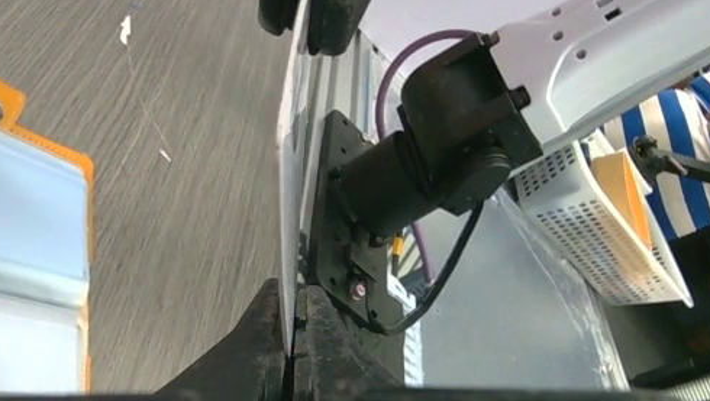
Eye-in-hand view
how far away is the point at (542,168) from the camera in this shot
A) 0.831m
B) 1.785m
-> A) 0.831m
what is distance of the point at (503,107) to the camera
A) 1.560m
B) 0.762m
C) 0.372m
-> C) 0.372m
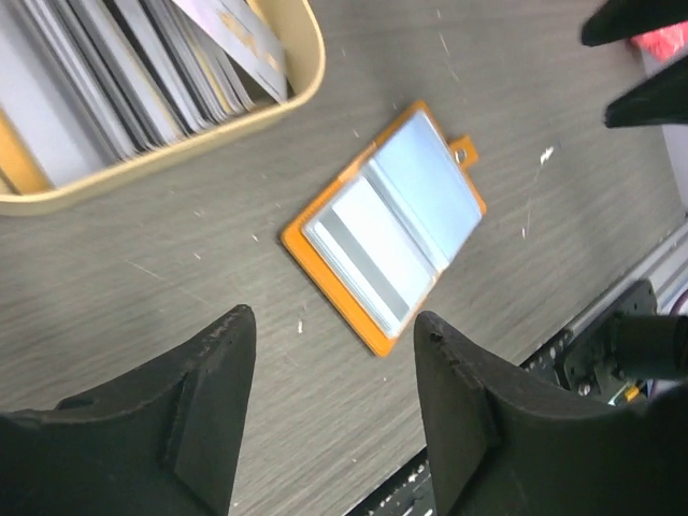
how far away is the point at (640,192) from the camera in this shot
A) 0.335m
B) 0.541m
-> B) 0.541m
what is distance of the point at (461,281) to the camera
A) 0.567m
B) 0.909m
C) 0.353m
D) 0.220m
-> C) 0.353m
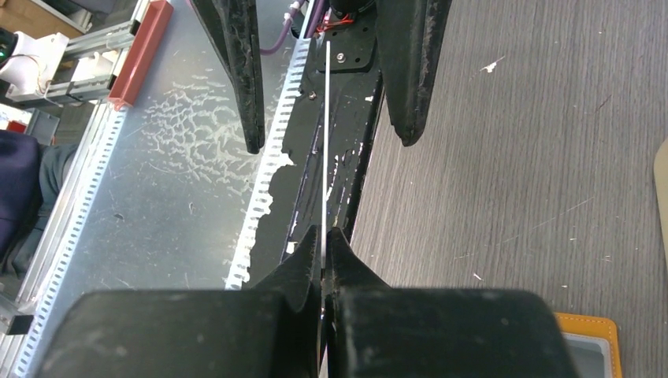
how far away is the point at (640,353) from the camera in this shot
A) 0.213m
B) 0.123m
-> A) 0.213m
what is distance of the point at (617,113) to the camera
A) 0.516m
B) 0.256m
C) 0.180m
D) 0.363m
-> B) 0.256m
